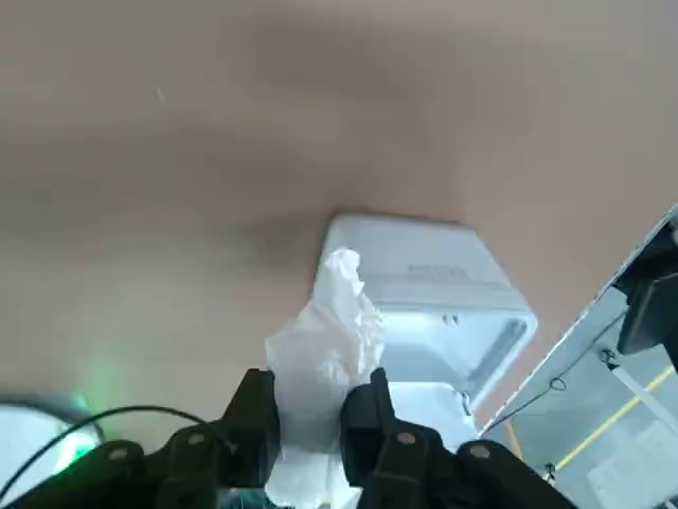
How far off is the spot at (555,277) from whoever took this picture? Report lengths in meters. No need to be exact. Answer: That's 0.45 m.
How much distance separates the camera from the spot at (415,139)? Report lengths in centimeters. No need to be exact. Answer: I'd say 32 cm.
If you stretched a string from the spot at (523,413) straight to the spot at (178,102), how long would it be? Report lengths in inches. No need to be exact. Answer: About 71 in, straight-line.
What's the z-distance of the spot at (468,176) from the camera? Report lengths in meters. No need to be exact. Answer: The depth is 0.35 m.
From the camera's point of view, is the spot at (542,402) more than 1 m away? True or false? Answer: True.
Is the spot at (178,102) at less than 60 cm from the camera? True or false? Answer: True.
